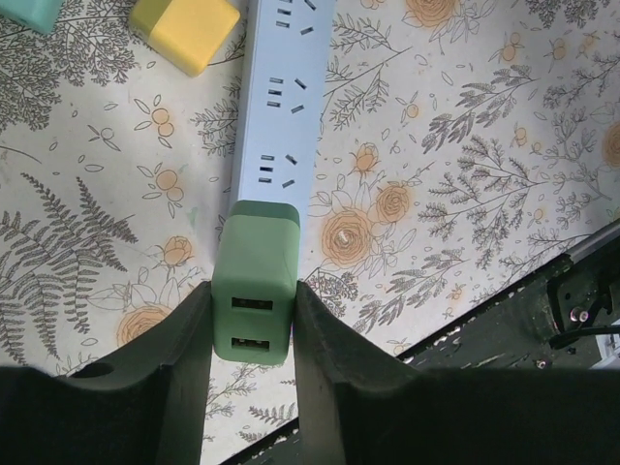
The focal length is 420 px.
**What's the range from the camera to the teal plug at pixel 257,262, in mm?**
128 mm

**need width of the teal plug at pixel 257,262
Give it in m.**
0.025 m

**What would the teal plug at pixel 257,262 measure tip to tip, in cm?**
5.6 cm

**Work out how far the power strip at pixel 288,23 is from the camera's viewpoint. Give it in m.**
0.224 m

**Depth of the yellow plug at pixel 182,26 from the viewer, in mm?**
210 mm

